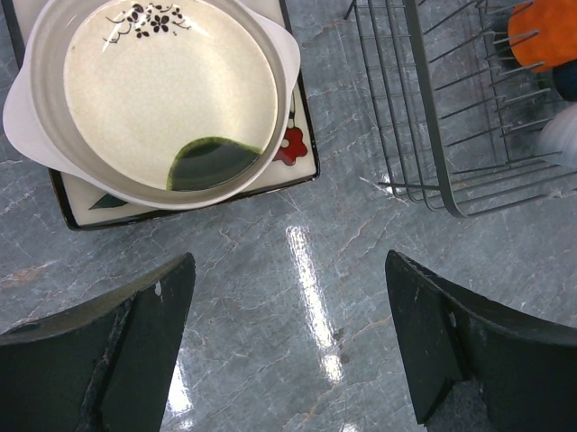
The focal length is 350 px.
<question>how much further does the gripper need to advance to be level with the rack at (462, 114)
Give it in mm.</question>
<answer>279 mm</answer>
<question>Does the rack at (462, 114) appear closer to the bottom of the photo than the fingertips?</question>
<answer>no</answer>
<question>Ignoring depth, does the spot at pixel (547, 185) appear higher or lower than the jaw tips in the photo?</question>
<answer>higher</answer>
